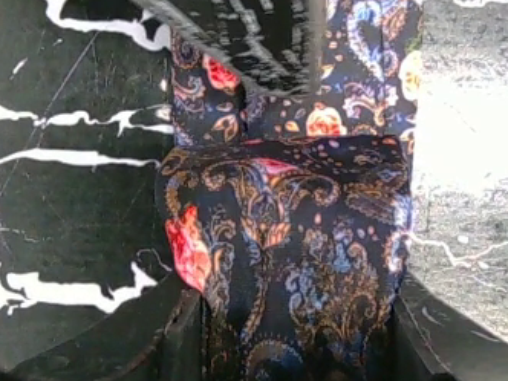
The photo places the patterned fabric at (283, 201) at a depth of eleven centimetres.
